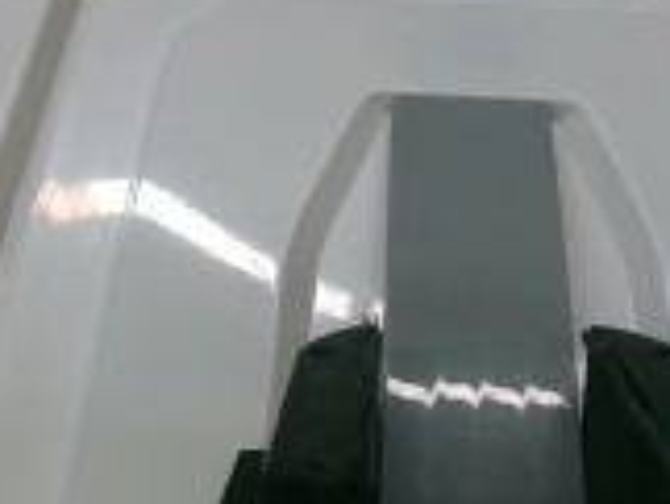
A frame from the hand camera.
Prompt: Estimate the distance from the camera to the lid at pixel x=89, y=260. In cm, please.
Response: approximately 17.3cm

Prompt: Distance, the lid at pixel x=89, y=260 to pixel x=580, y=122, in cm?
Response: approximately 9.8cm

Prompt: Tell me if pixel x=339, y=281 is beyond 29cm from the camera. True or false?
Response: false

